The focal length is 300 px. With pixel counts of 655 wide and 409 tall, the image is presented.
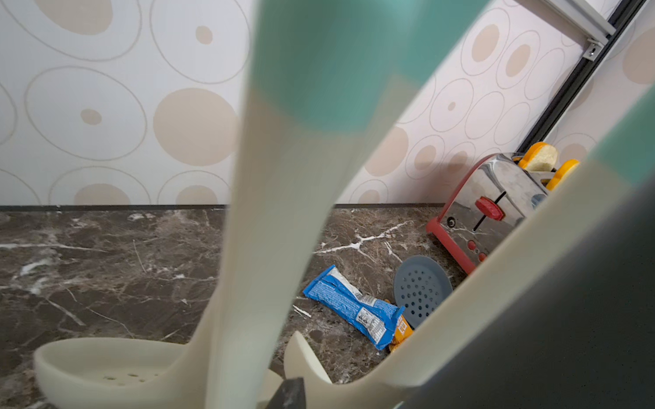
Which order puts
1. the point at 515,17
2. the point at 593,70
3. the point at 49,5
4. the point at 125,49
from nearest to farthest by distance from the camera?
the point at 49,5
the point at 125,49
the point at 515,17
the point at 593,70

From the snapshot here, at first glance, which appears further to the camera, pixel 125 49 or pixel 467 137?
pixel 467 137

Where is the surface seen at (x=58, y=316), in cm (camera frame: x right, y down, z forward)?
(-24.4, 9.8, 29.5)

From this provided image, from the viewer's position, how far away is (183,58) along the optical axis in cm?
38.3

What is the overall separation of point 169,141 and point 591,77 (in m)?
0.87

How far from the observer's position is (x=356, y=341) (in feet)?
1.17

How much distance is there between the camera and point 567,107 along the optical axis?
2.217 feet

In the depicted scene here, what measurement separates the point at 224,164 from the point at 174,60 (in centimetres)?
14.2

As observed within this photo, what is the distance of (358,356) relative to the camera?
33.9cm

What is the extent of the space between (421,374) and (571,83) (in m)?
0.86

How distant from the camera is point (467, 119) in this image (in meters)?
0.62

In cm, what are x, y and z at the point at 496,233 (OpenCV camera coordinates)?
(27.7, 4.4, 45.2)

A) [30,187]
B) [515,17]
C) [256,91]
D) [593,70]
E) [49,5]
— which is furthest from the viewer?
[593,70]

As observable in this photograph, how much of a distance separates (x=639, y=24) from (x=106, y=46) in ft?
3.03

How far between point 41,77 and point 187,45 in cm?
14.2

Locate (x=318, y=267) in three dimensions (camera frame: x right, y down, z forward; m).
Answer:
(-0.011, 0.087, 0.434)

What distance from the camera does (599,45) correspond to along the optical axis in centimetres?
59.1

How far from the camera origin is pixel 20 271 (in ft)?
1.05

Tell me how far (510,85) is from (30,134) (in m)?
0.77

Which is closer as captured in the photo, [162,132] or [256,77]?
[256,77]

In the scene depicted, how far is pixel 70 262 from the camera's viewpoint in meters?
0.34

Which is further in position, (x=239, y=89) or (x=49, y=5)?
(x=239, y=89)

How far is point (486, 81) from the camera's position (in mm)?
580
